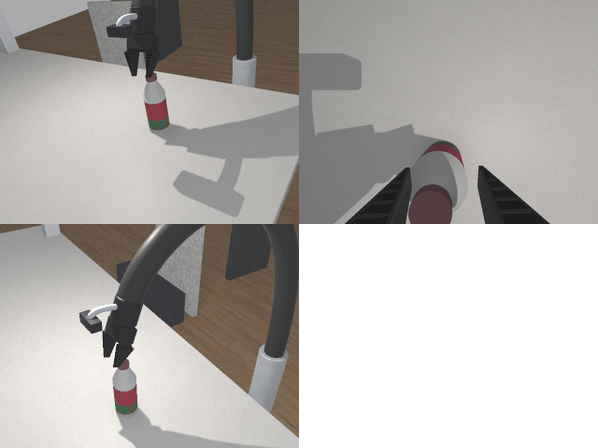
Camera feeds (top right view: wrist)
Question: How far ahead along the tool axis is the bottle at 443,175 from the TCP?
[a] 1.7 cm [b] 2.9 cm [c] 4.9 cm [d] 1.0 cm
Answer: b

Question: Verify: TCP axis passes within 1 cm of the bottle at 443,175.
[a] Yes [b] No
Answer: b

